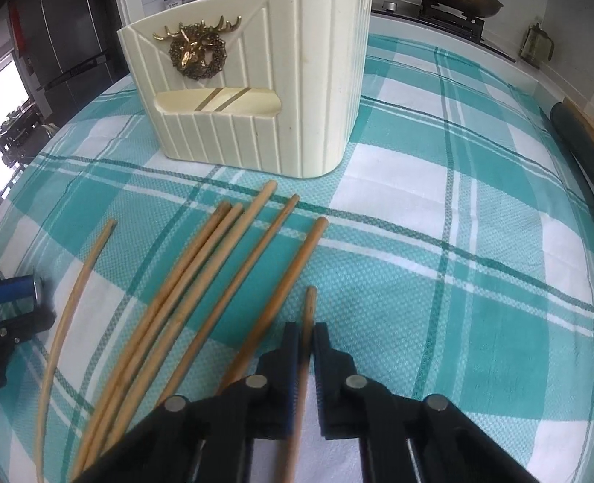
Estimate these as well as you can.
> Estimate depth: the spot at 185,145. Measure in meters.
Close to 0.179 meters.
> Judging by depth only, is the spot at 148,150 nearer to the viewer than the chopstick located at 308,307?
no
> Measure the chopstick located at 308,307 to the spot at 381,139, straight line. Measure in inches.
Straight line: 6.1 inches.
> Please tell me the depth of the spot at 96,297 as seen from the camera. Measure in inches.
Its depth is about 5.2 inches.
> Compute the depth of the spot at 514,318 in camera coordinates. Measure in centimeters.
I'd say 11.6 centimeters.
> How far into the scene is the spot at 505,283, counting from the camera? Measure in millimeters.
About 129 millimeters.
